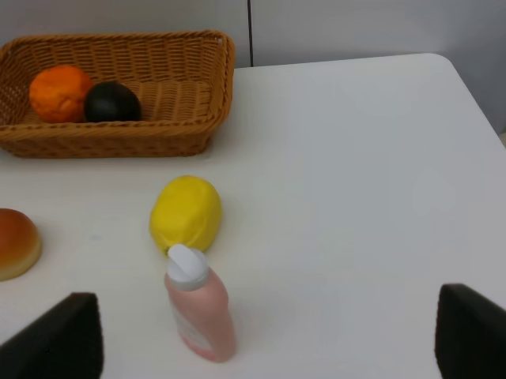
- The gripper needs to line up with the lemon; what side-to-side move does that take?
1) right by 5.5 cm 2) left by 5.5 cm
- 2)
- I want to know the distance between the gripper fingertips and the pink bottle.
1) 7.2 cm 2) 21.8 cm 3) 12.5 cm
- 2)
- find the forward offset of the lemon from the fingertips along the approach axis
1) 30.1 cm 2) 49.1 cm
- 1)
